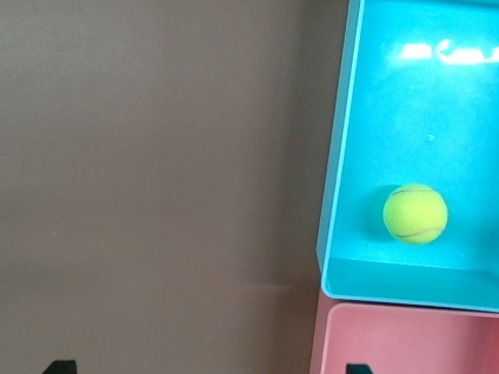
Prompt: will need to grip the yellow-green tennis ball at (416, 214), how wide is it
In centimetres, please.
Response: Around 6.6 cm across.

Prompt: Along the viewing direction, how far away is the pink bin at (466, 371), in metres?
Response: Looks like 0.572 m.

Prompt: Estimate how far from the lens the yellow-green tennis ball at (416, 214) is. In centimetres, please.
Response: Roughly 47.4 cm.

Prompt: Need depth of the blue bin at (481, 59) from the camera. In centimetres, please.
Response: Around 50.0 cm.

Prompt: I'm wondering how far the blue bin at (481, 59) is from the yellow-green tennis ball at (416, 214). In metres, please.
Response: I get 0.193 m.

